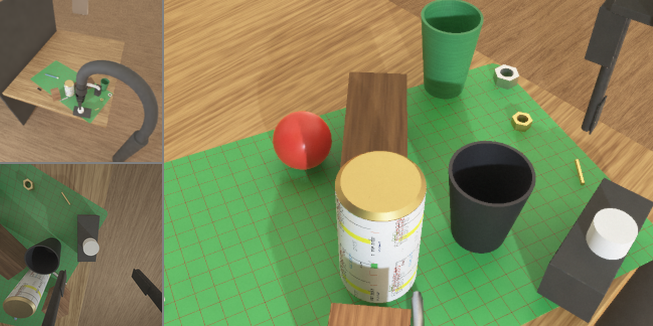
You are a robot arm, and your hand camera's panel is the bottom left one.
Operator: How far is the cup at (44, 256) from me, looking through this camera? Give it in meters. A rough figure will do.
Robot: 0.24
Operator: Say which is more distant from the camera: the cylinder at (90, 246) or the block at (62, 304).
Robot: block
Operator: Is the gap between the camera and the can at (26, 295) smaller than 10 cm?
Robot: No.
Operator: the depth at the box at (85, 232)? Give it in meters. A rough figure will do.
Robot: 0.20
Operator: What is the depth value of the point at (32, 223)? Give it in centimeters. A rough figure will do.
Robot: 23
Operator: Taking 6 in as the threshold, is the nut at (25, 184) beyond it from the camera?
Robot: Yes.
